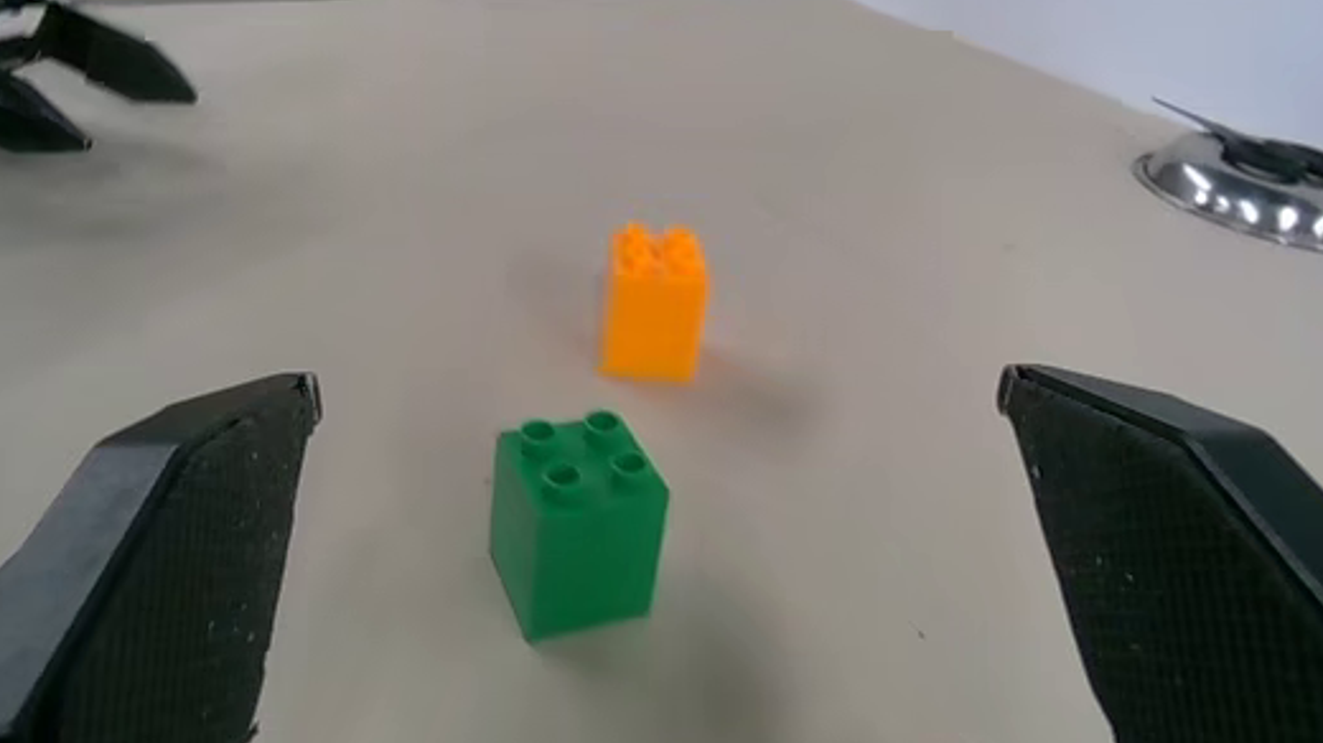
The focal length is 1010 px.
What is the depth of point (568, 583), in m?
0.23
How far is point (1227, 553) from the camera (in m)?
0.07
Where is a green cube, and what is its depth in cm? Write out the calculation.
Position in the image: (578, 525)
Edge pixels: (567, 422), (592, 626)
Apparent size = √((592 - 567)² + (626 - 422)²) = 206 px
Real size ≈ 4.8 cm
Distance = focal length · real size / apparent size = 1010 · 4.8 / 206 = 23.5 cm
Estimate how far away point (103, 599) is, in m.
0.06
